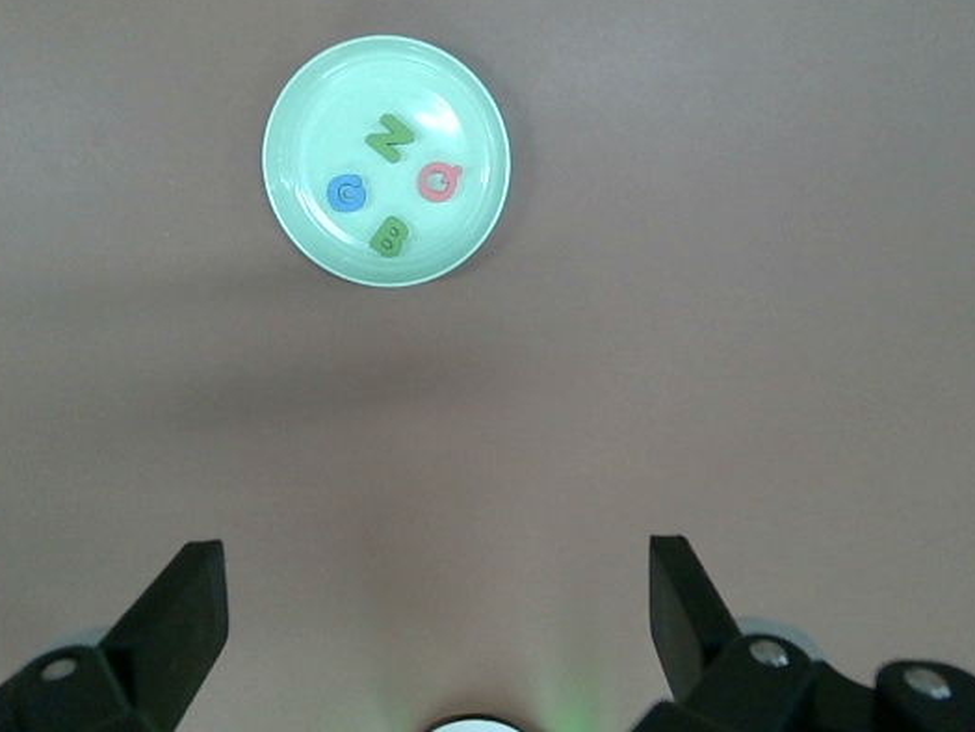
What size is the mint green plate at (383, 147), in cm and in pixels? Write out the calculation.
Physical span ≈ 19.8 cm
Opposite edges: (387, 38), (387, 287)
Span in pixels = 287 − 38 = 249 px
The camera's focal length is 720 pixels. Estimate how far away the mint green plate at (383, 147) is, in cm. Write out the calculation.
Distance from the camera = focal length × physical span / span in pixels = 720 × 19.8 / 249 = 57.3 cm
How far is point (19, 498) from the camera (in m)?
0.66
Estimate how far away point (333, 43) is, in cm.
58.1
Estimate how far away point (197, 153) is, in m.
0.60
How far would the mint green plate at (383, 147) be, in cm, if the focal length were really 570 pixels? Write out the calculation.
Distance from the camera = focal length × physical span / span in pixels = 570 × 19.8 / 249 = 45.3 cm
